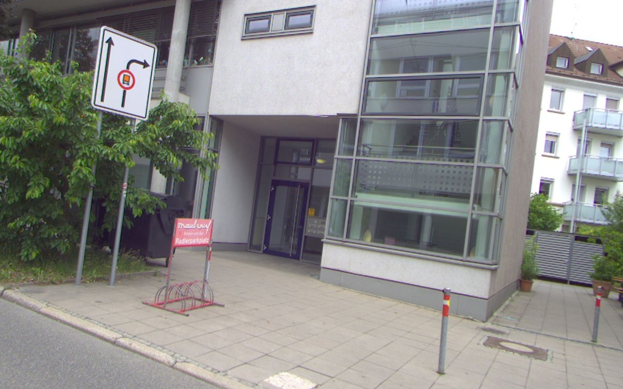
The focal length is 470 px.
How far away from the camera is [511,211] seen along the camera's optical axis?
37.1 feet

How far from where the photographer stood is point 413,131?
14.7 m

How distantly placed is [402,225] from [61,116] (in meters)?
10.5

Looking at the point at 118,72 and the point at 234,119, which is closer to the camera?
the point at 118,72

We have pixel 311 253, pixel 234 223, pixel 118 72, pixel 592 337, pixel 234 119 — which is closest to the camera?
pixel 118 72

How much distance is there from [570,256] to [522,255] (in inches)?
339

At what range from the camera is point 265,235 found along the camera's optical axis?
1444cm

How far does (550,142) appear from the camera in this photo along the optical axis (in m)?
37.2

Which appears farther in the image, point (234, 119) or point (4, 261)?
point (234, 119)

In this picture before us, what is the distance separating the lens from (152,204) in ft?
26.6

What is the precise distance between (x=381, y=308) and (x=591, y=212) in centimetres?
3065

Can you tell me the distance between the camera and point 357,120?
10.5 meters

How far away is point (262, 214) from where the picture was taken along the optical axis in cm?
1547

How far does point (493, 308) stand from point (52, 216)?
827 centimetres

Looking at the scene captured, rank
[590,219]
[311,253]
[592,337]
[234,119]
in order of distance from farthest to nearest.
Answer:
[590,219] → [311,253] → [234,119] → [592,337]

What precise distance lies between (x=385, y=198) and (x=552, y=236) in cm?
1614

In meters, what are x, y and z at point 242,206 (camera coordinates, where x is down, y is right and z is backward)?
(0.36, -2.13, -14.21)

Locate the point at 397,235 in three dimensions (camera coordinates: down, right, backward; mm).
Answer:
(1174, 2458, -14088)

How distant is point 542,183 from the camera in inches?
1579

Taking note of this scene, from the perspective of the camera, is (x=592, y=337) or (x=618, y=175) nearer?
(x=592, y=337)

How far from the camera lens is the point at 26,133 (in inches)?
247

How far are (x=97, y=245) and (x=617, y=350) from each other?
31.0 ft

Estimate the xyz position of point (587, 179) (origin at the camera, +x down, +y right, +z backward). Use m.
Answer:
(-1.00, 19.38, -35.73)
